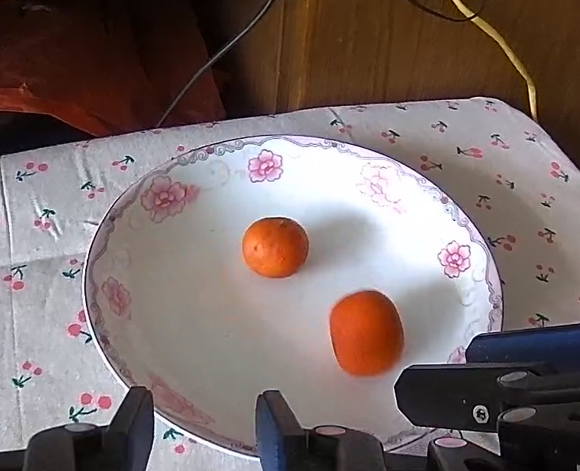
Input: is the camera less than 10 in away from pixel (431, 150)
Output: no
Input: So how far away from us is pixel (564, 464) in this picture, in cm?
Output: approx. 8 cm
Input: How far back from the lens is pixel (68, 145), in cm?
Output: approx. 32 cm
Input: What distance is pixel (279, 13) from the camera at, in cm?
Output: approx. 35 cm
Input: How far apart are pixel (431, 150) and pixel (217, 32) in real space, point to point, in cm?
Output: approx. 24 cm
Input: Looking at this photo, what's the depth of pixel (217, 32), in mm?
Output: approx. 483 mm
